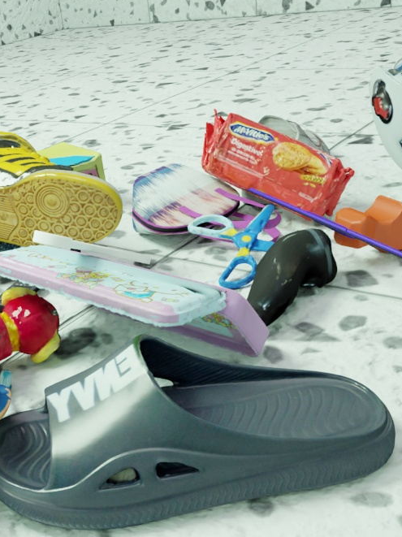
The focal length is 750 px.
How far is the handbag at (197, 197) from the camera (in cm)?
84.3
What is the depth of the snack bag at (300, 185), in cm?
84.8
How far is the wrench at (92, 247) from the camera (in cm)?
67.9
